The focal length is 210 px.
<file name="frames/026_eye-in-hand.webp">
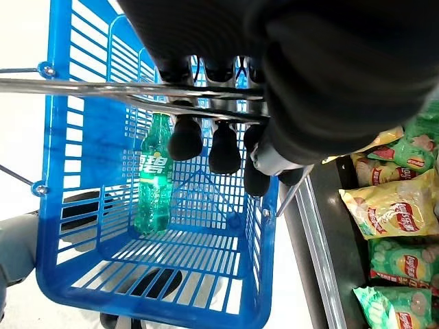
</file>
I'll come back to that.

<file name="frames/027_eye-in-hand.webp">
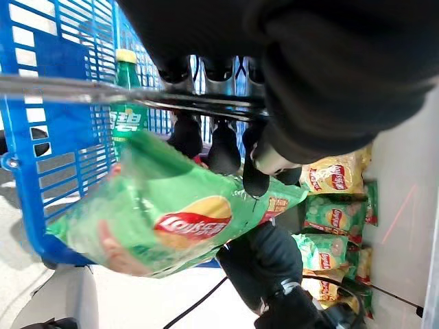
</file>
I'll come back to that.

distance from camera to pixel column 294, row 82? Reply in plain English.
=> The range from the camera to pixel column 294, row 82 is 6 cm.
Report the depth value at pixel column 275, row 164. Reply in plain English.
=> The distance between the lens and pixel column 275, row 164 is 9 cm.
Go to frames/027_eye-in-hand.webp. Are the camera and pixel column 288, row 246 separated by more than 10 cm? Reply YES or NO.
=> YES
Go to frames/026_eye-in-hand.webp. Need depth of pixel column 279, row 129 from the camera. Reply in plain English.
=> Pixel column 279, row 129 is at a depth of 7 cm.
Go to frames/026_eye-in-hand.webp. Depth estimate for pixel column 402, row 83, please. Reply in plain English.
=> The distance from the camera to pixel column 402, row 83 is 5 cm.
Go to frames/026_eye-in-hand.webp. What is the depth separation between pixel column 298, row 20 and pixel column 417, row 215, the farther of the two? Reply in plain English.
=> Behind pixel column 298, row 20, at a greater camera distance, sits pixel column 417, row 215, by 55 cm.
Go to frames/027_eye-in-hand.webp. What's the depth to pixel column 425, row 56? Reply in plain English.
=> The estimated depth of pixel column 425, row 56 from the camera is 4 cm.
